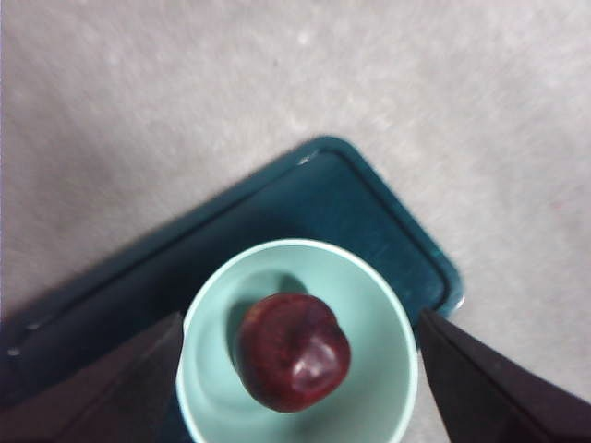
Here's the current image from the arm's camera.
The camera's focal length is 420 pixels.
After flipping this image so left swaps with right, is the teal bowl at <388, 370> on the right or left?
left
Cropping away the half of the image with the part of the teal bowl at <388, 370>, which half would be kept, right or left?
left
